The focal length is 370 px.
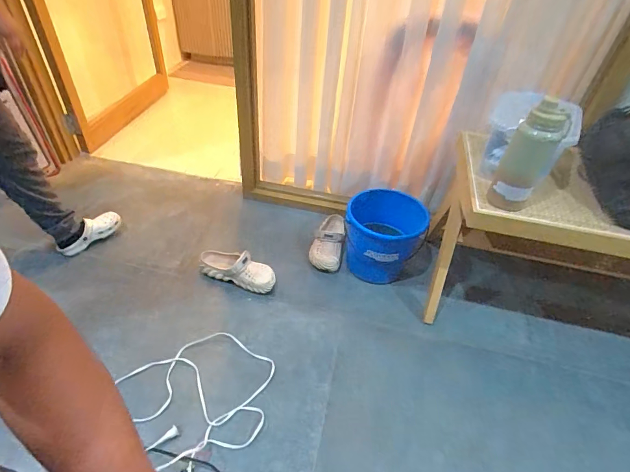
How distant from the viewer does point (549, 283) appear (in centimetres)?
132.3

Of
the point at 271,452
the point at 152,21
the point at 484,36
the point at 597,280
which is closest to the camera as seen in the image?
the point at 271,452

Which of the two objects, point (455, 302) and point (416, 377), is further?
point (455, 302)

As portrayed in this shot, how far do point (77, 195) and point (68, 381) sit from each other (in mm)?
1593

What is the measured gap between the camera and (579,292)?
1.297m

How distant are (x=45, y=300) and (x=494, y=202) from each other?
93.9 cm

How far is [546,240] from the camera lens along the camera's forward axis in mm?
961

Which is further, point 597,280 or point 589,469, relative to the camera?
point 597,280

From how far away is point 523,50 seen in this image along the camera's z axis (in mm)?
1276

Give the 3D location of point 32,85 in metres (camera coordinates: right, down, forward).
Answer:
(-1.194, -0.632, 1.511)

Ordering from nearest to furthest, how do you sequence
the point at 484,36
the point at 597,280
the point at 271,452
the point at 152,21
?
the point at 271,452 → the point at 484,36 → the point at 597,280 → the point at 152,21

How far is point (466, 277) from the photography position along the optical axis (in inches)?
52.79

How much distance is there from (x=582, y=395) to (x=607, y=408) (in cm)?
6.1

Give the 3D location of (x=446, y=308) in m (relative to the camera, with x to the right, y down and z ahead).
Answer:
(0.430, 0.241, 1.259)

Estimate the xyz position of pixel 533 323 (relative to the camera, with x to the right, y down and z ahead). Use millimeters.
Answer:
(695, 279, 1238)

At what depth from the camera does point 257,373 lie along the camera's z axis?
41.31 inches

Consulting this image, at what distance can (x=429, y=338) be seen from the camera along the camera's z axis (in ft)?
3.839

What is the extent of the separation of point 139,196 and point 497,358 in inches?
59.13

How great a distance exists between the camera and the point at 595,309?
130.4 centimetres

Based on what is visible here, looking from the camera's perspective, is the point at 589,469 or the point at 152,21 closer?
the point at 589,469

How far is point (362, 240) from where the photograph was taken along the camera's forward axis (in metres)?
1.209

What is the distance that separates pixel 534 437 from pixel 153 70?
2819 millimetres

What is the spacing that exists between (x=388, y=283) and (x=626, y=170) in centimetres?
70.5
